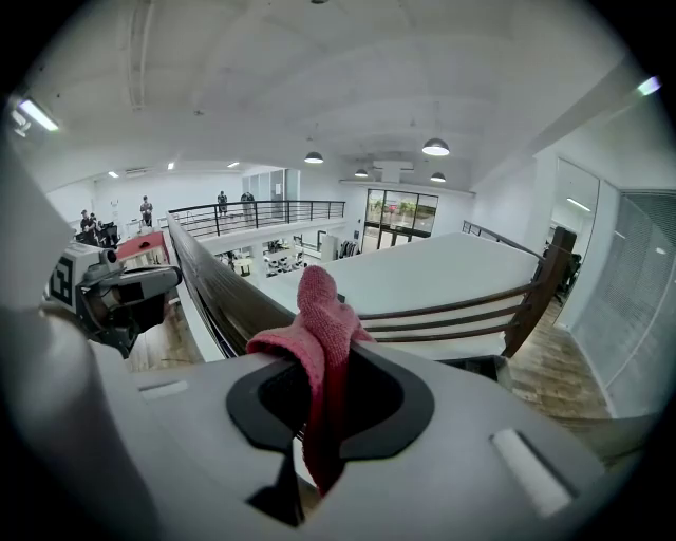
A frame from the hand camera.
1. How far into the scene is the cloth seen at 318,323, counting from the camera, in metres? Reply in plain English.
In camera coordinates, the cloth seen at 318,323 has a depth of 0.080 m.
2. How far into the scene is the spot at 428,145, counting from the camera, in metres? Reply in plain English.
In camera coordinates, the spot at 428,145 has a depth of 2.066 m.
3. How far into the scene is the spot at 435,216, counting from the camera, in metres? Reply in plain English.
In camera coordinates, the spot at 435,216 has a depth of 5.569 m.
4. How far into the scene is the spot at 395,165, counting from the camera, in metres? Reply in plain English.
In camera coordinates, the spot at 395,165 has a depth of 4.615 m.
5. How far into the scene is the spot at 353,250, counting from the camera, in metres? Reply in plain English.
In camera coordinates, the spot at 353,250 has a depth of 7.590 m.
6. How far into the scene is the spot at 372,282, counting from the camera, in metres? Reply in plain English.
In camera coordinates, the spot at 372,282 has a depth of 1.628 m.
